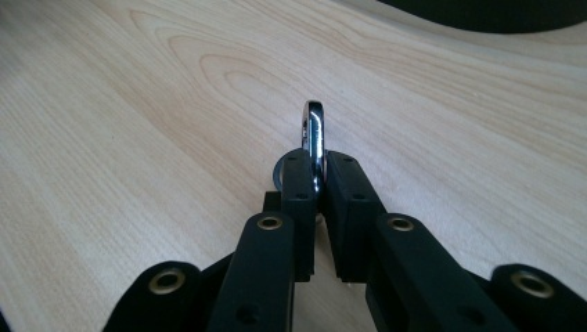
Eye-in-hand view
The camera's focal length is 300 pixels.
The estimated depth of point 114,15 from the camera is 199 mm.
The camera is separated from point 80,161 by 145 mm.
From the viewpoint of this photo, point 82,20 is 201 mm away.
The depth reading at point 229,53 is 168 mm.
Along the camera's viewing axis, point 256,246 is 65 mm out.
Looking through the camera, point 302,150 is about 106 mm away.
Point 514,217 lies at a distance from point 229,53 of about 155 mm.
